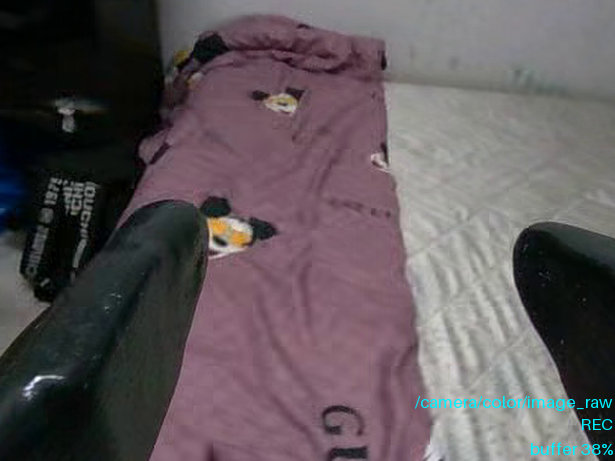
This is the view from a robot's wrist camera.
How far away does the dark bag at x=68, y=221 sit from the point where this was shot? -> roughly 40.4 inches
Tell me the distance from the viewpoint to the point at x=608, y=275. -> roughly 2.8 inches
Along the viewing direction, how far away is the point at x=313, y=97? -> roughly 42.7 inches
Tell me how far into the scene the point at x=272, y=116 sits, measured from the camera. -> roughly 39.7 inches
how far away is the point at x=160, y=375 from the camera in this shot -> roughly 3.2 inches
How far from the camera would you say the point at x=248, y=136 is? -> roughly 36.8 inches
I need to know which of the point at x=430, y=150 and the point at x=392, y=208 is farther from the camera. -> the point at x=430, y=150
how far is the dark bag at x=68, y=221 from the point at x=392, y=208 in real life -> roughly 25.9 inches
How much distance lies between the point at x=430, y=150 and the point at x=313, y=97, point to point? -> roughly 11.2 inches
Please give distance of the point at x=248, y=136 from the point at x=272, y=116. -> roughly 4.0 inches
